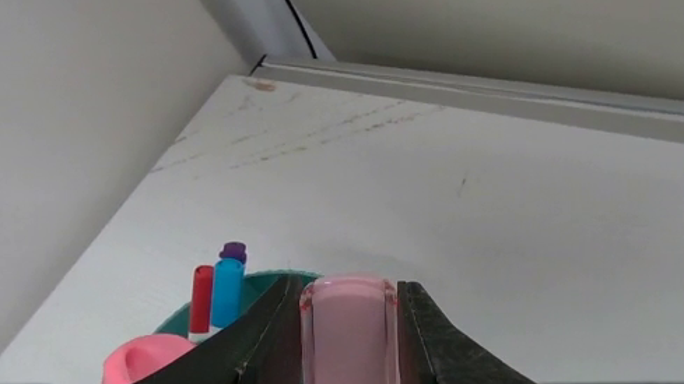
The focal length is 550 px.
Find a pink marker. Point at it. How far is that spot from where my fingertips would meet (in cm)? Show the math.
Where the fingertips would meet: pixel (351, 290), depth ≈ 14.9 cm
Pink marker: pixel (143, 355), depth ≈ 17.7 cm
Ahead = object depth − fingertip depth = 17.7 − 14.9 = 2.8 cm
Right of the fingertips ≈ -6.9 cm
Down from the fingertips ≈ 2.4 cm
Straight-line distance = √(ahead² + right² + down²) = √(2.8² + (-6.9)² + 2.4²) = 7.8 cm
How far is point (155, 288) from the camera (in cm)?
41.8
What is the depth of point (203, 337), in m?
0.248
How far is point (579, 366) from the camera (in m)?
0.280
